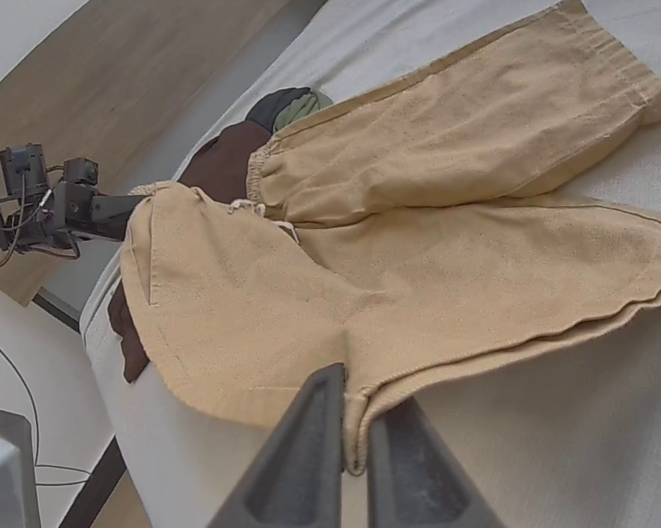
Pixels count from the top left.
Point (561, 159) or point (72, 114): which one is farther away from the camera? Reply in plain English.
Of the pair point (561, 159) and point (72, 114), the one farther out is point (72, 114).
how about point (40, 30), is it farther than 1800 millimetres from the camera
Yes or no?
no
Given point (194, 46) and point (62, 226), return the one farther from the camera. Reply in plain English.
In terms of distance to the camera, between point (194, 46) and point (62, 226) the larger belongs to point (194, 46).
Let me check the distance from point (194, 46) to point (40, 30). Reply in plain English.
A straight line from point (194, 46) to point (40, 30) would be 422 millimetres long.
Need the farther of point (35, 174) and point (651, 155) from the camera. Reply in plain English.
Of point (35, 174) and point (651, 155), the one sitting further away is point (35, 174).
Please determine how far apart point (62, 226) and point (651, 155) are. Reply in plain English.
The Euclidean distance from point (62, 226) to point (651, 155) measures 550 millimetres.
